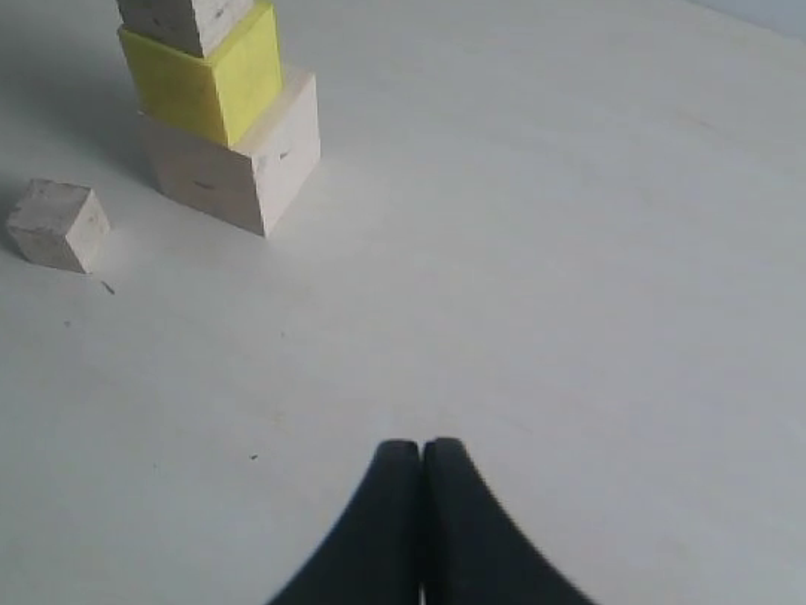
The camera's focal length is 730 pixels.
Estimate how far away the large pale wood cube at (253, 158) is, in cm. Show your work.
Physical span ≈ 11.4 cm
Edges: (160, 188), (319, 137)
Span in the image = sqrt((319 - 160)^2 + (188 - 137)^2) = 167 px
Depth = focal length * physical span / span in the image = 730 * 11.4 / 167 = 49.8 cm
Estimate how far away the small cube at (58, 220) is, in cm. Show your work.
Physical span ≈ 5.2 cm
Edges: (50, 265), (66, 185)
Span in the image = sqrt((66 - 50)^2 + (265 - 185)^2) = 82 px
Depth = focal length * physical span / span in the image = 730 * 5.2 / 82 = 46.3 cm
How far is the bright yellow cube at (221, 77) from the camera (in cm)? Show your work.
Physical span ≈ 8.2 cm
Edges: (139, 93), (280, 66)
Span in the image = sqrt((280 - 139)^2 + (93 - 66)^2) = 144 px
Depth = focal length * physical span / span in the image = 730 * 8.2 / 144 = 41.6 cm
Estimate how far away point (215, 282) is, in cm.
48.0
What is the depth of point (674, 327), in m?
0.480
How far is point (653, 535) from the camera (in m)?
0.408
